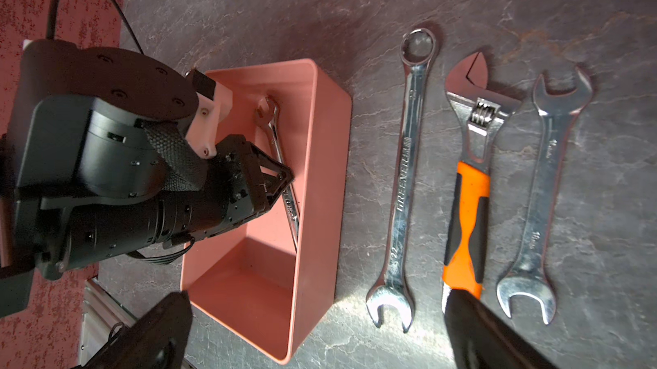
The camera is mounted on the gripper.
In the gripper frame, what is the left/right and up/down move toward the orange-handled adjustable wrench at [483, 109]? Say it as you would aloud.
One hundred thirty-five millimetres to the right, eighteen millimetres up.
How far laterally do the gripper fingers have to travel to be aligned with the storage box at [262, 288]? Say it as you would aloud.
Sixty-two millimetres to the left.
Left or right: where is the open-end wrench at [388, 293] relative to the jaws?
Right.
